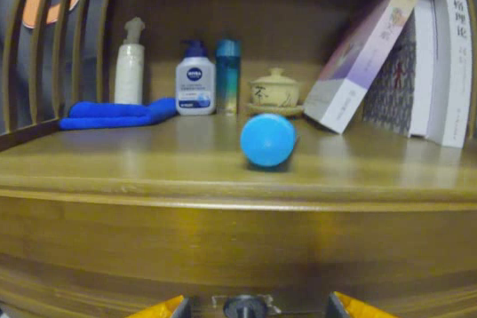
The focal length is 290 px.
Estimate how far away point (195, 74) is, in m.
0.383
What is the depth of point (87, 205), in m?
0.126
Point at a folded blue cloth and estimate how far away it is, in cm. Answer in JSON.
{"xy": [115, 115], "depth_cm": 31.2}
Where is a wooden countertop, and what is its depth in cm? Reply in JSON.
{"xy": [127, 168], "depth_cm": 15.5}
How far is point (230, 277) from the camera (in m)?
0.141
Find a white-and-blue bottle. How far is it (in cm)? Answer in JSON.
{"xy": [195, 82], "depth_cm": 38.9}
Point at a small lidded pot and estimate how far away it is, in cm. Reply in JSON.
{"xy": [274, 89], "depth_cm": 37.2}
